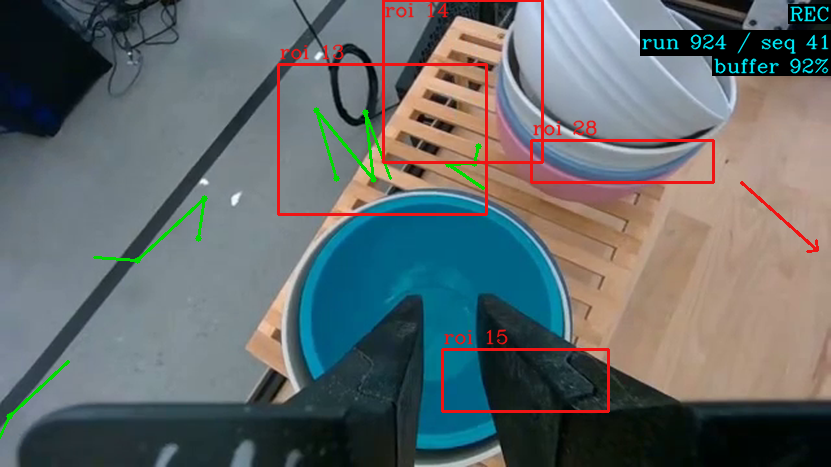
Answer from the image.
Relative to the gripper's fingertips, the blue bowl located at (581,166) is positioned 0.094 meters right, 0.006 meters up and 0.174 meters forward.
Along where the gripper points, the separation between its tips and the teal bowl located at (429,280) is 0.172 meters.
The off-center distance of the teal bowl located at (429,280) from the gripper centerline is 0.004 meters left.
